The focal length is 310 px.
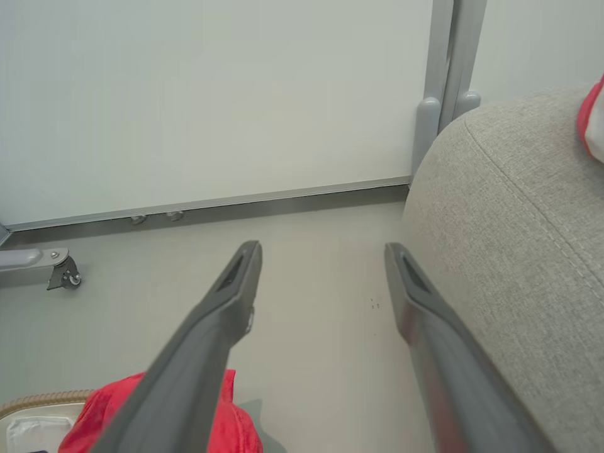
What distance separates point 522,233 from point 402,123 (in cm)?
45.5

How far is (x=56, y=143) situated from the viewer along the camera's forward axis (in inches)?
24.84

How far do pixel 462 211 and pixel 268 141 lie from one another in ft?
1.485

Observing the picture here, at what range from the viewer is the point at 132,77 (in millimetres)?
551

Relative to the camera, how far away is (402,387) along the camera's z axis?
0.428m

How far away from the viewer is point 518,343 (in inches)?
6.55

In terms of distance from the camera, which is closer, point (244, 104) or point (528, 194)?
point (528, 194)

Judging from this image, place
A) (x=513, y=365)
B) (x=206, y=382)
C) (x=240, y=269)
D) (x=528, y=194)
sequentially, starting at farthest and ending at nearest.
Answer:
(x=528, y=194) → (x=513, y=365) → (x=240, y=269) → (x=206, y=382)

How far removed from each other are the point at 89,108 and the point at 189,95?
0.630 ft

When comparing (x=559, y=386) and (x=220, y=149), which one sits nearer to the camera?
(x=559, y=386)

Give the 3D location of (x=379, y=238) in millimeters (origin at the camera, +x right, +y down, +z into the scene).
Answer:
(167, 24, 657)

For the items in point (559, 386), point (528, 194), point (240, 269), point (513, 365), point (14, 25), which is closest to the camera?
point (240, 269)

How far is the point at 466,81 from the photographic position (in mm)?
545

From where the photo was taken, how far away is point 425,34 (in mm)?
500

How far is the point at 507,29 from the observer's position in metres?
0.493

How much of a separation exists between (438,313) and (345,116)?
0.562 meters

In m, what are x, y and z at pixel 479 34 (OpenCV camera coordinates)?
(0.287, -0.310, 0.499)

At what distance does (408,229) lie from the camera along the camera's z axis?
354mm

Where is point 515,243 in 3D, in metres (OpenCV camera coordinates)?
(0.135, 0.010, 0.188)

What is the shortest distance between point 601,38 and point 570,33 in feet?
0.188

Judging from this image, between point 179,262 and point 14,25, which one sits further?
point 179,262

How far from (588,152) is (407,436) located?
14.99 inches

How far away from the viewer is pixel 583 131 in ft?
0.644
